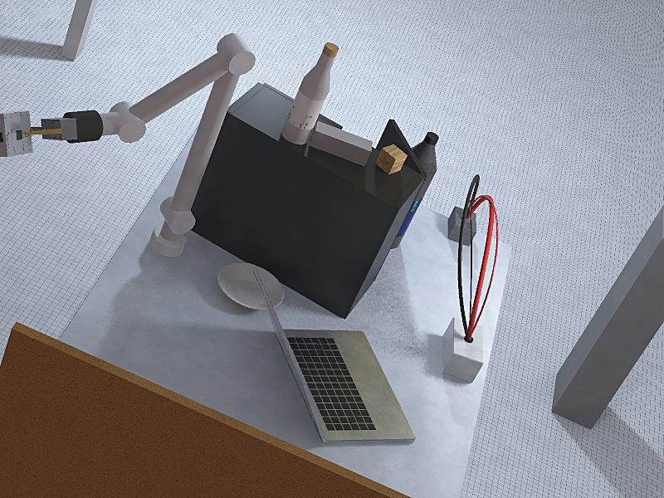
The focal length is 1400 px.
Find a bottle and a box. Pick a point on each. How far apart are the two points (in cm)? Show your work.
Bottle: pixel (310, 98), depth ≈ 290.8 cm
Box: pixel (15, 134), depth ≈ 264.9 cm
Offset in the image plane ≈ 56.2 cm
Depth offset = 290.8 − 264.9 = 25.9 cm
Straight-line distance = √(offset in the image plane² + depth offset²) = √(56.2² + 25.9²) = 61.9 cm
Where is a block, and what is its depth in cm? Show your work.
Pixel: (341, 144)
Edges: (312, 132), (369, 154)
Span in the image = √((369 − 312)² + (154 − 132)²) = 61 px
True span ≈ 13.1 cm
Depth = focal length × true span ÷ span in the image = 1400 × 13.1 ÷ 61 = 300.7 cm
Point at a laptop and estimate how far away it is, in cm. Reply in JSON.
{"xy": [341, 384], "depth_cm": 291.0}
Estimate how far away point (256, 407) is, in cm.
278.3
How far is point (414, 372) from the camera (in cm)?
305.0
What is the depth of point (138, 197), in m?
4.377
